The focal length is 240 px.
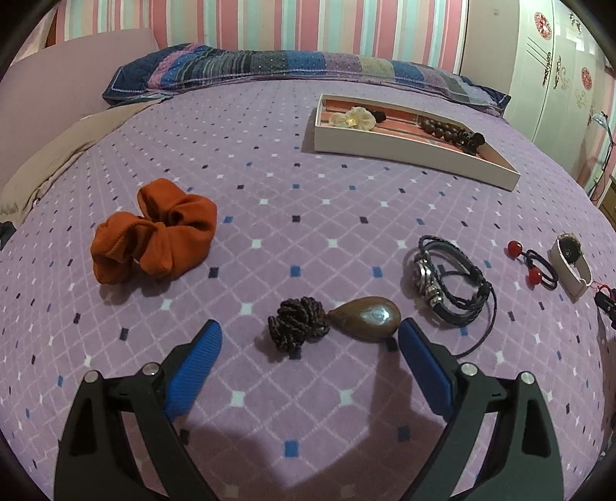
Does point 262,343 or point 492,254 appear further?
point 492,254

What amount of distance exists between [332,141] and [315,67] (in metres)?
0.83

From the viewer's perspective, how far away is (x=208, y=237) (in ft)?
0.46

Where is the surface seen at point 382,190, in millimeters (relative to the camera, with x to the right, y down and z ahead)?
(73, -61, 221)

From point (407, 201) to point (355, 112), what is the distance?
0.21 metres

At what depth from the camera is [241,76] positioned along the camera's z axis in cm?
77.5

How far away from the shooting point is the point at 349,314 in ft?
0.40

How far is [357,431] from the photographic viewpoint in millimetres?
86

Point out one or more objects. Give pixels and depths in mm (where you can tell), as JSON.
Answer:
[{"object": "white tray", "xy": [408, 148], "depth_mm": 257}, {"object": "brown teardrop pendant", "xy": [365, 317], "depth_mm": 119}, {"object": "striped patchwork pillow", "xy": [268, 67], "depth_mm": 772}, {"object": "black braided bracelet", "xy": [448, 285]}, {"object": "orange scrunchie", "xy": [154, 234], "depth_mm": 113}]

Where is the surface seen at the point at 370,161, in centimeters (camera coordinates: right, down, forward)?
(7.6, -11.1, 26.7)

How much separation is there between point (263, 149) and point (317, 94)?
0.40 m

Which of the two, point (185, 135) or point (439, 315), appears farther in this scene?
point (185, 135)

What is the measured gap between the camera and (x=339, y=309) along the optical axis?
123 mm

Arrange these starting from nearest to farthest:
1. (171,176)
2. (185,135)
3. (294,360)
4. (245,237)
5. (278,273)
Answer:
(294,360) < (278,273) < (245,237) < (171,176) < (185,135)

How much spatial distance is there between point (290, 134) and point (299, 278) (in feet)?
0.85

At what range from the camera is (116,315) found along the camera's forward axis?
11.4 cm

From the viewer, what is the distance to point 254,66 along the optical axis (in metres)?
0.77

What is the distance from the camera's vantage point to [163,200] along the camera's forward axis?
134mm
